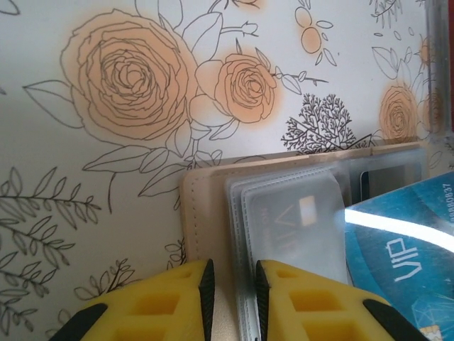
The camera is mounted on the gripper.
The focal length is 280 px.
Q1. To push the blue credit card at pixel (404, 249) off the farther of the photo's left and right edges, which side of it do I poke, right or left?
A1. right

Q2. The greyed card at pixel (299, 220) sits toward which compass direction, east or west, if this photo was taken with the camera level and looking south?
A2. west

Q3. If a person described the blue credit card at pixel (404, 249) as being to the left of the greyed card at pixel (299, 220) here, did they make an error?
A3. yes

